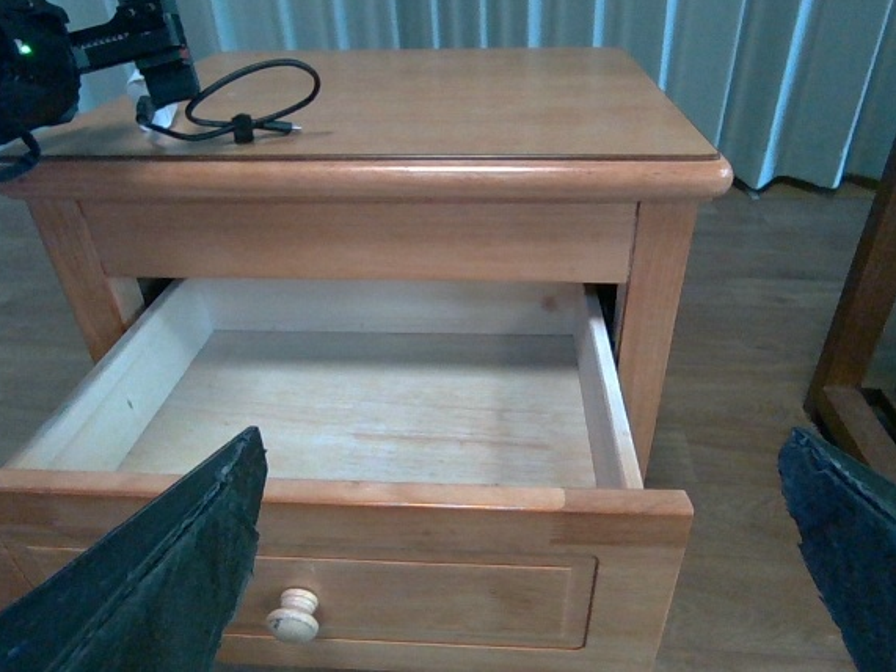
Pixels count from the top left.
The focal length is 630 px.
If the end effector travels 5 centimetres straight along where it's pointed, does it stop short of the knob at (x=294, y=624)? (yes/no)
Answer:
Yes
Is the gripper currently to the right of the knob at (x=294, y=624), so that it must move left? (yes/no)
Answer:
Yes
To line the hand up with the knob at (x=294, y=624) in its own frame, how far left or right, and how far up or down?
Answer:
Left by 8.7 centimetres and down by 20.9 centimetres
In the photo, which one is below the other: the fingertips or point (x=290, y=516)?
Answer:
Point (x=290, y=516)
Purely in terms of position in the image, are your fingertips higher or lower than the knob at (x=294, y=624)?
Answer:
Higher
